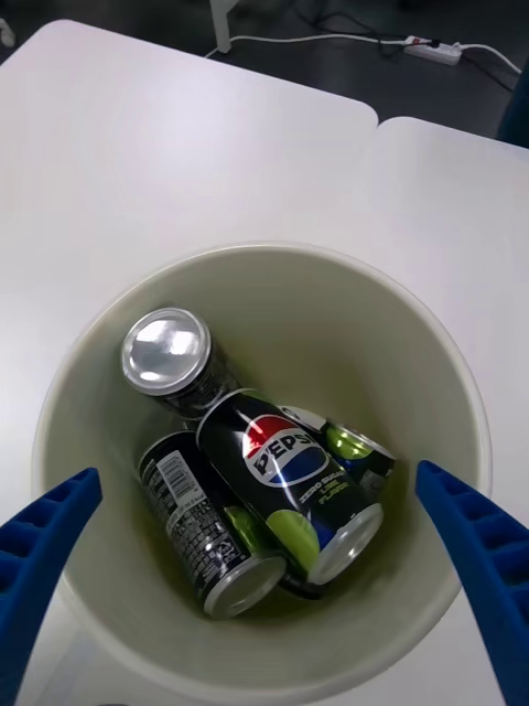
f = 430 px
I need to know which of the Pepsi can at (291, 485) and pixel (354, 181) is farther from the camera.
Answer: Pixel (354, 181) is the more distant one.
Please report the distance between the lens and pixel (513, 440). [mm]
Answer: It's 400mm away.
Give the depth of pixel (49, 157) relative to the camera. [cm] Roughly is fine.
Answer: The camera is 61cm from pixel (49, 157).
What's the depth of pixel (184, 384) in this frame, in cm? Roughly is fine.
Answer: Estimated at 23cm.
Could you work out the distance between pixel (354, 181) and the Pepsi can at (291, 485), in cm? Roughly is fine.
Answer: approx 44cm
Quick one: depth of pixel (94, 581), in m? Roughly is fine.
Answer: Estimated at 0.19m.
